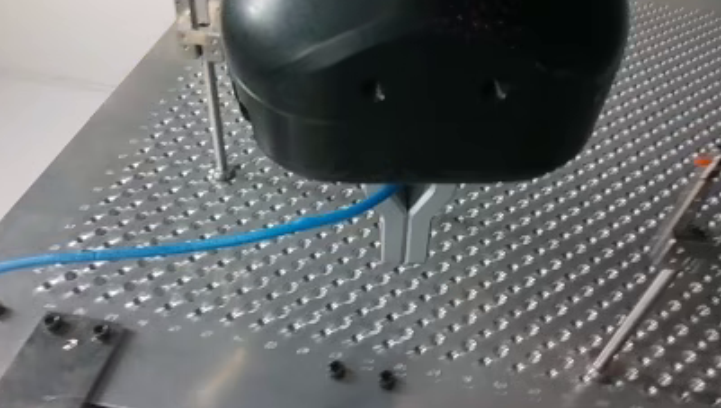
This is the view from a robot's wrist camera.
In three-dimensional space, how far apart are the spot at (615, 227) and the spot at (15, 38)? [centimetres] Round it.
about 175 cm
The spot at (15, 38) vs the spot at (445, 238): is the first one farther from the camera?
yep
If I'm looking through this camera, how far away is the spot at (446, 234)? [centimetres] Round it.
about 41 cm
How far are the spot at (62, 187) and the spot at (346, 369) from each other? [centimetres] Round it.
about 26 cm
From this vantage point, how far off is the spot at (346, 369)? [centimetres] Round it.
about 32 cm
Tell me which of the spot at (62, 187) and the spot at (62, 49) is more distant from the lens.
the spot at (62, 49)
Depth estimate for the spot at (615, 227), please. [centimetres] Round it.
about 43 cm
